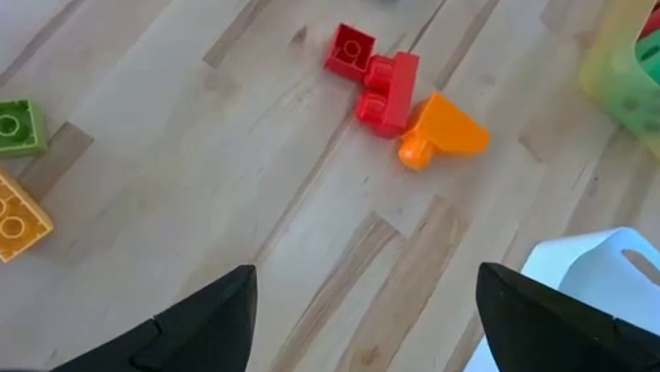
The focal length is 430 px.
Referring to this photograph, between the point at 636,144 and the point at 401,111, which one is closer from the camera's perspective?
the point at 401,111

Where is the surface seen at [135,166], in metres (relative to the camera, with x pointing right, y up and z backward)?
(-0.140, 0.013, -0.307)

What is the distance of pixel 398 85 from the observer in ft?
1.119

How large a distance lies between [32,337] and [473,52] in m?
0.420

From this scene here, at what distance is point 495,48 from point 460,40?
1.53 inches

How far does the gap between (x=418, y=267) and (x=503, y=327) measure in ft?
0.897

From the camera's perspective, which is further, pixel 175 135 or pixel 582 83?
pixel 582 83

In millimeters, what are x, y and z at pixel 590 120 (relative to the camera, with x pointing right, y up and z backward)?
(265, 66, -434)

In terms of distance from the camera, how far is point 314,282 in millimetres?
333

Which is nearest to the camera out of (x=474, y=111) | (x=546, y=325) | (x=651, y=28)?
(x=546, y=325)

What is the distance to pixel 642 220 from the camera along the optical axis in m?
0.437

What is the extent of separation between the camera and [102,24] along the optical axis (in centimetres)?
31.4

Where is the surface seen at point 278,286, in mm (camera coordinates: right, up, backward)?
(-39, -77, -325)

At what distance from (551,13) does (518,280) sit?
436 millimetres

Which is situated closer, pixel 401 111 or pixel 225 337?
pixel 225 337

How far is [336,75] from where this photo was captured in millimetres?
360

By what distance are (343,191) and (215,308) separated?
27.3 cm

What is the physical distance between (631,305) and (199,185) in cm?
39.3

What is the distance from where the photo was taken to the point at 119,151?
30.6 cm

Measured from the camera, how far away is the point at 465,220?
1.240 feet

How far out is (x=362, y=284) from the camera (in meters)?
0.344

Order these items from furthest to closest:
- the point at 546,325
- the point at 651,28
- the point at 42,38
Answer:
the point at 651,28
the point at 42,38
the point at 546,325

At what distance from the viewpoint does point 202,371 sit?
7.1 cm
